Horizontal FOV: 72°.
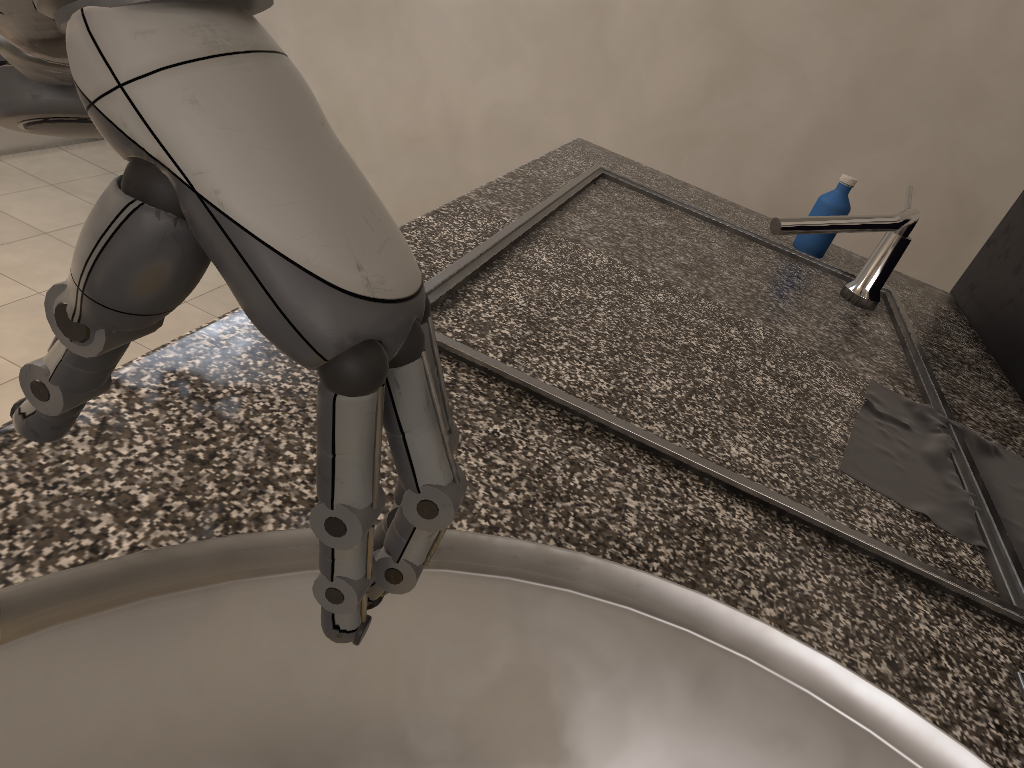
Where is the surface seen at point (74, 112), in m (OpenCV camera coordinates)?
(-0.259, -0.161, 0.415)

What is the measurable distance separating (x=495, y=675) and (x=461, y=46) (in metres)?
2.885

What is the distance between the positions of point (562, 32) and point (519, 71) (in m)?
0.223

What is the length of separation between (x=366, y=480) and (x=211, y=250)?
74mm

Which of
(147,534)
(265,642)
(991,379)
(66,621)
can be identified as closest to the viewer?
(66,621)

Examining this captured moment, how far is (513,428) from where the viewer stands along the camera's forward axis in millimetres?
816

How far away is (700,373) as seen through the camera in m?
1.098

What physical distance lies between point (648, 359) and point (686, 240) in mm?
709

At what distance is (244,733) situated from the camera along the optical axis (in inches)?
13.76

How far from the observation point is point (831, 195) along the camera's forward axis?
1.872 meters

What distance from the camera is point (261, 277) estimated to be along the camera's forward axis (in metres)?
0.170

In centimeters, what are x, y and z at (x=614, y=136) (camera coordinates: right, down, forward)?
(40.9, -98.7, 279.5)

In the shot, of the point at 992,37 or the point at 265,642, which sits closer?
the point at 265,642

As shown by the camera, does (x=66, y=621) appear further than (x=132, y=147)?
Yes

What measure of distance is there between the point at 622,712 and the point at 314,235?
35.5cm

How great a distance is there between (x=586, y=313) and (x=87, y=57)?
1011 mm

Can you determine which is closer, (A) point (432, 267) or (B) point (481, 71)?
(A) point (432, 267)

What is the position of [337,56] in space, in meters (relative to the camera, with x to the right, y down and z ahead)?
(-0.754, -1.415, 3.027)

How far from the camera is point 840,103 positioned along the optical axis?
2498mm

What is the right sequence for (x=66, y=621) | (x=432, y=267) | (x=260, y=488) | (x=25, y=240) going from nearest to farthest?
1. (x=66, y=621)
2. (x=260, y=488)
3. (x=432, y=267)
4. (x=25, y=240)

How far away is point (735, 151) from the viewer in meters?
2.675

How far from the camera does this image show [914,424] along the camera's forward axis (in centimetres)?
119.6

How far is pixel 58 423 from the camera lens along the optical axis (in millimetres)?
230
